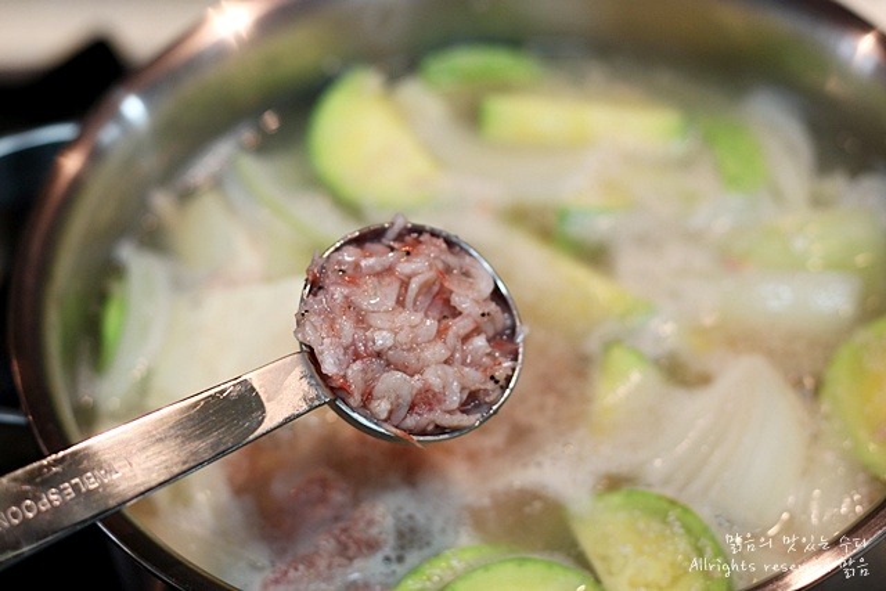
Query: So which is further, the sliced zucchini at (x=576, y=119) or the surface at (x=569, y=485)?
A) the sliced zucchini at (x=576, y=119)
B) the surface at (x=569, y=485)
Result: A)
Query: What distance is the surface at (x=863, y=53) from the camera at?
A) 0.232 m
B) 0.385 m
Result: B)
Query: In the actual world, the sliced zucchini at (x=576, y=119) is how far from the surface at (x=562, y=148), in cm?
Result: 0.9 cm.
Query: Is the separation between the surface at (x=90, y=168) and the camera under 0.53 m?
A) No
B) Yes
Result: B)
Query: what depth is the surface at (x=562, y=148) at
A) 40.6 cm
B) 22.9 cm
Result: A)
